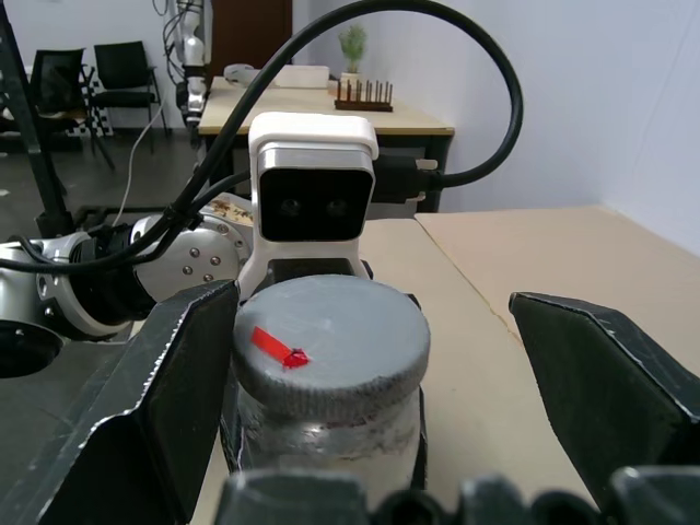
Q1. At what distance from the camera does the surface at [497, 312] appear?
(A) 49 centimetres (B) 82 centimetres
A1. (A)

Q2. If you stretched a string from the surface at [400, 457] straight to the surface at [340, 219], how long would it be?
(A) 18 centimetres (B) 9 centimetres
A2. (B)

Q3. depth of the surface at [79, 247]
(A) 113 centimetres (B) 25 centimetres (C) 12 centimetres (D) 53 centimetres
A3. (B)

